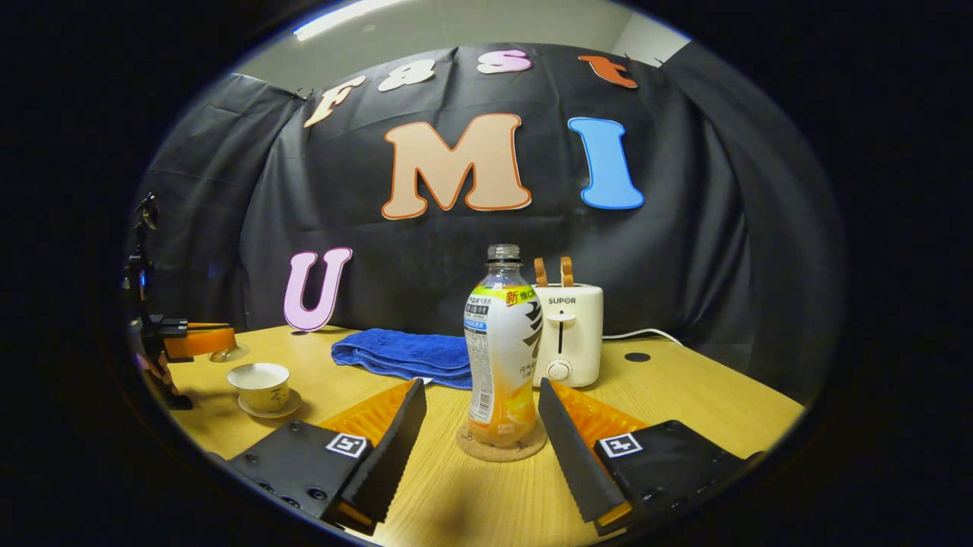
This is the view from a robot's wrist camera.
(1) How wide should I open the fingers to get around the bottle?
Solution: 45 millimeters
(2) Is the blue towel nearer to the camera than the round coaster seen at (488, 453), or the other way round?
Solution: The round coaster
